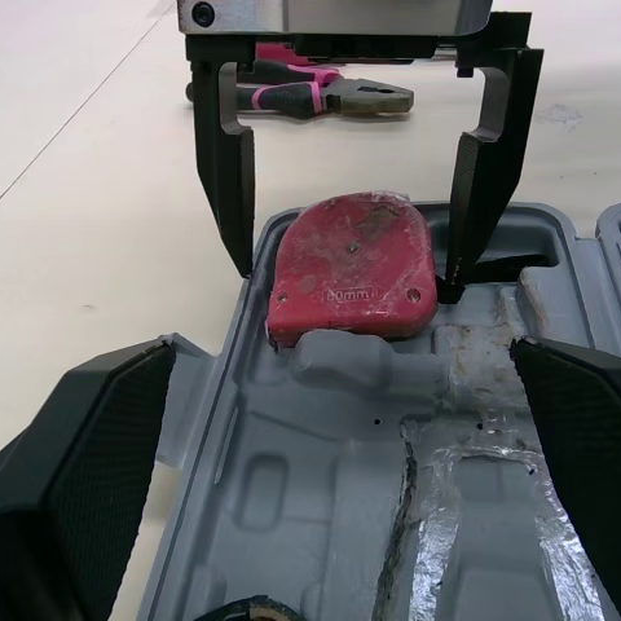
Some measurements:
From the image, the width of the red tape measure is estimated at two inches.
